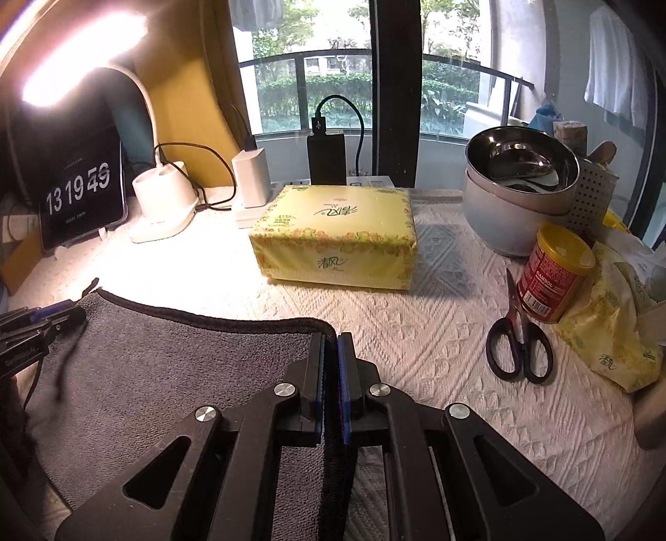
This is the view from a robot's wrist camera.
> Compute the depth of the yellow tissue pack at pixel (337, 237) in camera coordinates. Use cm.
17.1cm
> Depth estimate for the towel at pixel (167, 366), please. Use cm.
14.5cm
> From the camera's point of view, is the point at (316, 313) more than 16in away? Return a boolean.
False
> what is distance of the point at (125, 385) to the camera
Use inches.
5.0in
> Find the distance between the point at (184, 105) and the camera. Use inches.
9.0in
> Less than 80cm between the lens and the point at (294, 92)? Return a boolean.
False
